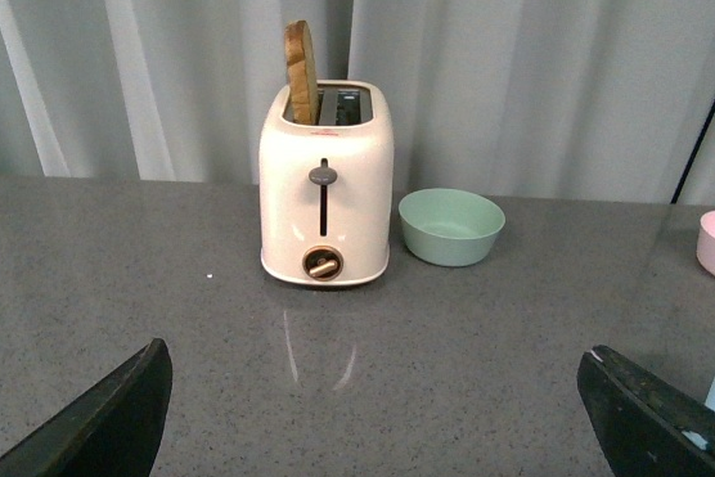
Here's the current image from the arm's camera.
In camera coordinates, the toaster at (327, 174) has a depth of 43.9 centimeters.
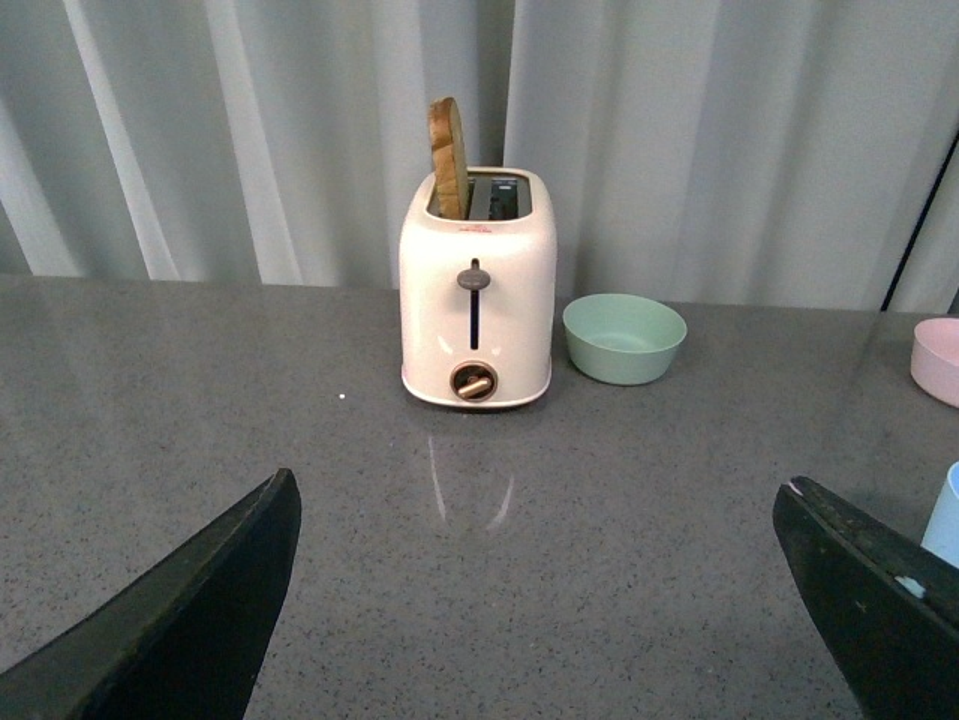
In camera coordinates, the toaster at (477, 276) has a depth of 43.7 centimeters.
